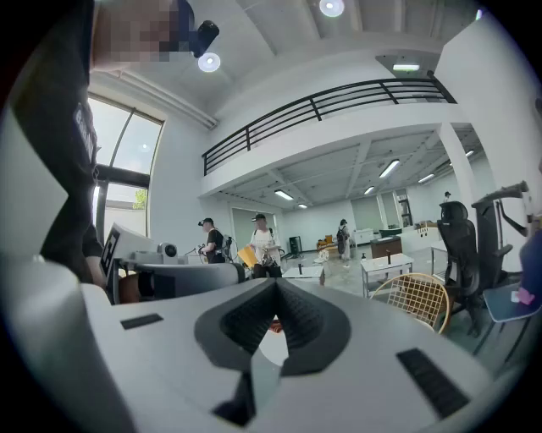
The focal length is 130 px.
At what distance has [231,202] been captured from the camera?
4.281m

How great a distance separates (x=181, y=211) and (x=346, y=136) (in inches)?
141.86

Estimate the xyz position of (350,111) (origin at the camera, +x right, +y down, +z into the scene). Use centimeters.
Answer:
(138.6, -189.2, 174.1)

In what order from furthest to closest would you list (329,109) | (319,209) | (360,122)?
(319,209), (329,109), (360,122)

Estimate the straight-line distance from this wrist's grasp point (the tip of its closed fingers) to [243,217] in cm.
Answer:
483.6

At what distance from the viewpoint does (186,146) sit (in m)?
2.905

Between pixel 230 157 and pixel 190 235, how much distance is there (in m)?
2.134

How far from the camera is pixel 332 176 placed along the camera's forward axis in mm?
3648

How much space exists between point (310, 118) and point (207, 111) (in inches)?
139.54

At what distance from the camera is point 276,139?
6.968ft

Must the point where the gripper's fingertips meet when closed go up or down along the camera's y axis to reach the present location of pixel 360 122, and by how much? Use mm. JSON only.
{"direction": "up", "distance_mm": 1499}

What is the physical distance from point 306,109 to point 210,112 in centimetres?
320.7

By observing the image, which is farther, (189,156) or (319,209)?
(319,209)

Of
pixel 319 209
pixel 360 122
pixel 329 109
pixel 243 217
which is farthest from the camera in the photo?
pixel 319 209

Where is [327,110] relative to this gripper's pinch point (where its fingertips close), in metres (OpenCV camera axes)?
(1.023, -2.050, 1.827)

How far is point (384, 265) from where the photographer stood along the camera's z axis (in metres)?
1.369

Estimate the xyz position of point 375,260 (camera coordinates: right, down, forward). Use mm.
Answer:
(1584, 717, 1627)

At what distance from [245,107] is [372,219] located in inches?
274.17

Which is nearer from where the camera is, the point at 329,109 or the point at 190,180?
the point at 329,109

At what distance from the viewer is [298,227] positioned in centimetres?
642.1

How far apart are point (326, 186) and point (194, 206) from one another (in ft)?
14.421

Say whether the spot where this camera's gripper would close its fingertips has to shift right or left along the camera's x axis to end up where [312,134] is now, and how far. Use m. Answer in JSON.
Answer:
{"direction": "right", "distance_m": 0.630}

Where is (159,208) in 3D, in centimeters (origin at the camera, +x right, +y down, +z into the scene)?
(-243.9, -14.0, 220.5)

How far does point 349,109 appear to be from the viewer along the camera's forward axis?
1747mm

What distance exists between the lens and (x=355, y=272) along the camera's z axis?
3.062m

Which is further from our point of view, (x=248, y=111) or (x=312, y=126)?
(x=248, y=111)

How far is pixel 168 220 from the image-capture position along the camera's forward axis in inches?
92.43
